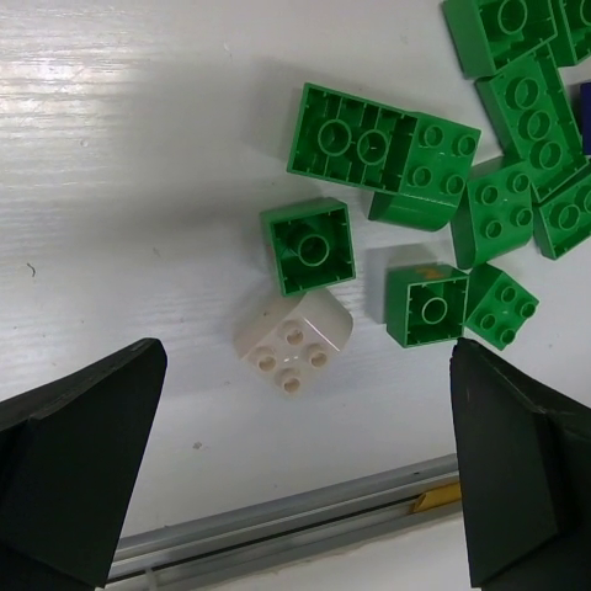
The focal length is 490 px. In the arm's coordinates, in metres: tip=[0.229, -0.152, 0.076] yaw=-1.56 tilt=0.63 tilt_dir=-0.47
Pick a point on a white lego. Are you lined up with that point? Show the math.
White lego: pixel (292, 339)
Where the gripper would land if it went straight down: (246, 289)
Gap right in the picture ≈ 0.015 m
Gap up in the picture ≈ -0.018 m
Picture right, in the arm's axes = (cos(yaw), sin(yaw)) = (cos(-1.56), sin(-1.56)) = (0.011, -1.000)
Picture up, in the arm's axes = (-sin(yaw), cos(yaw)) = (1.000, 0.011)
Move = gap right × picture right + gap up × picture up = 0.015 × (0.011, -1.000) + (-0.018) × (1.000, 0.011) = (-0.018, -0.015) m
Target = tip + move = (0.229, -0.152) + (-0.018, -0.015) = (0.211, -0.167) m
Length of the move = √((-0.018)² + (-0.015)²) = 0.023 m
Lined up (within 0.02 m)? 0.023 ≥ 0.02, so no
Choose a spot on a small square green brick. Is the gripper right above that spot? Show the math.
Small square green brick: pixel (426, 294)
Where the gripper would land if it went straight down: (246, 289)
Gap right in the picture ≈ 0.077 m
Gap up in the picture ≈ -0.004 m
Picture right, in the arm's axes = (cos(yaw), sin(yaw)) = (cos(-1.56), sin(-1.56)) = (0.011, -1.000)
Picture up, in the arm's axes = (-sin(yaw), cos(yaw)) = (1.000, 0.011)
Move = gap right × picture right + gap up × picture up = 0.077 × (0.011, -1.000) + (-0.004) × (1.000, 0.011) = (-0.003, -0.077) m
Target = tip + move = (0.229, -0.152) + (-0.003, -0.077) = (0.226, -0.229) m
Length of the move = √((-0.003)² + (-0.077)²) = 0.077 m
Lined up (within 0.02 m)? 0.077 ≥ 0.02, so no
